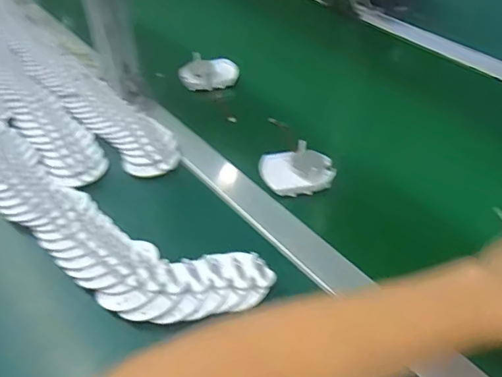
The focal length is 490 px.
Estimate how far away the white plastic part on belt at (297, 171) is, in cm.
55.2
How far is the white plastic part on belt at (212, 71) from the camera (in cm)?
70.7
